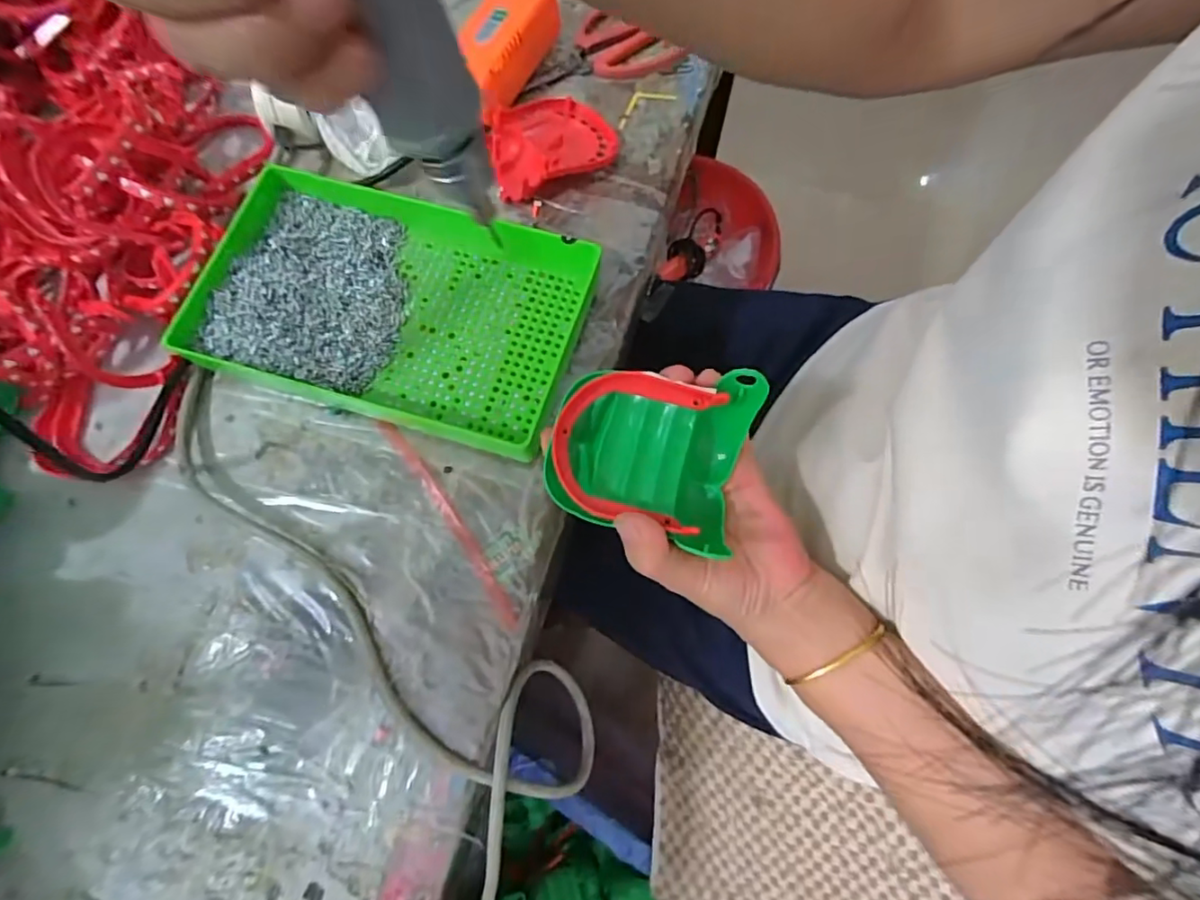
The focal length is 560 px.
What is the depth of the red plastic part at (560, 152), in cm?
42.2
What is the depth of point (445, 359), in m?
0.356
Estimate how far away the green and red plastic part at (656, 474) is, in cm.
28.8
